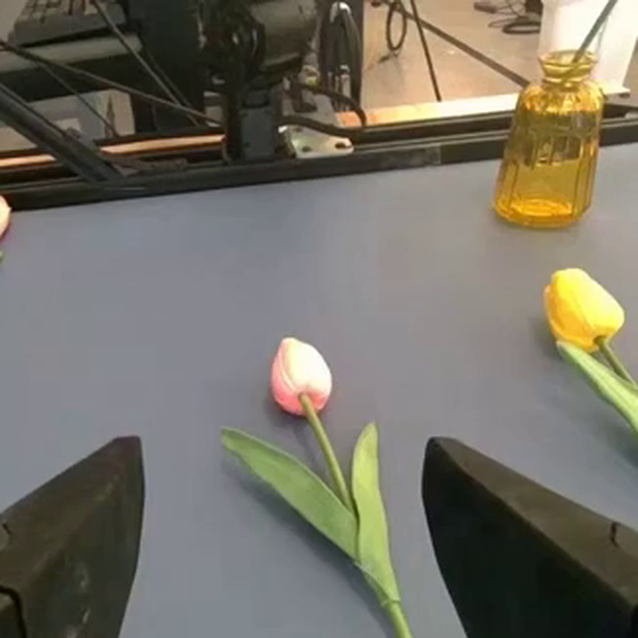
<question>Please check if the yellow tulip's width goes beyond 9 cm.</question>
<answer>No</answer>
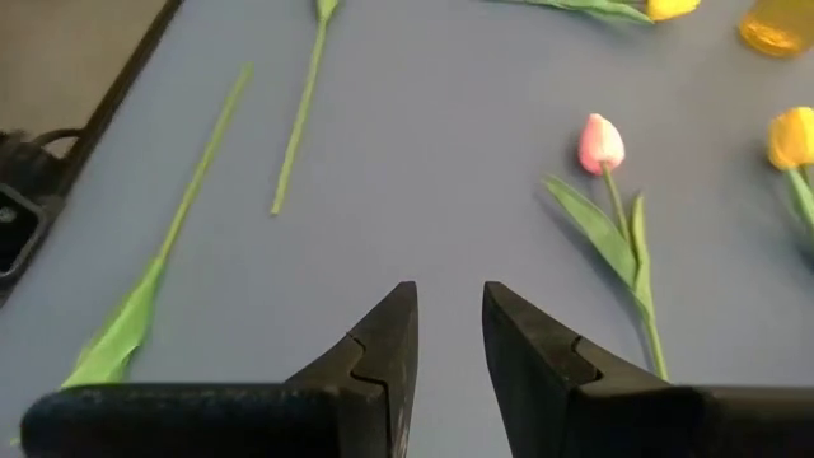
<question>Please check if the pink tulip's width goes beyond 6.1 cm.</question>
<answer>No</answer>
